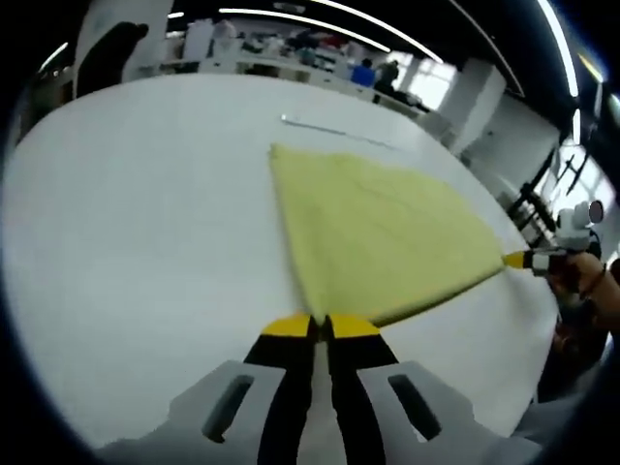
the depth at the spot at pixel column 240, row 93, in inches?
The depth is 16.8 inches.

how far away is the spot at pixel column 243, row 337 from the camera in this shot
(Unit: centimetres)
About 10.0 centimetres.

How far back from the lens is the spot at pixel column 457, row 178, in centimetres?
About 47.0 centimetres.

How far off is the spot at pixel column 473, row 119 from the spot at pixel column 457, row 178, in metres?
My estimate is 4.013 metres.

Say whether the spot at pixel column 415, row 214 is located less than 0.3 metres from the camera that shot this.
yes

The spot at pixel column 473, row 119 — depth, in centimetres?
That's 274.9 centimetres.

